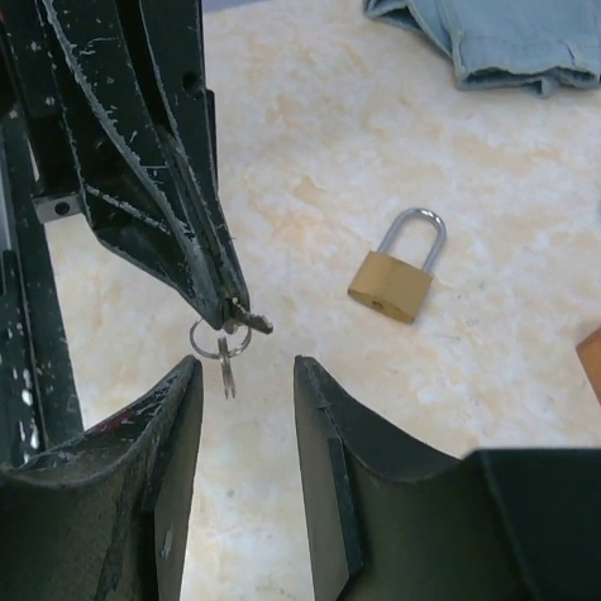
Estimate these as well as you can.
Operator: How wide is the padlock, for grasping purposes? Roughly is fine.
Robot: Around 50 mm, I'd say.
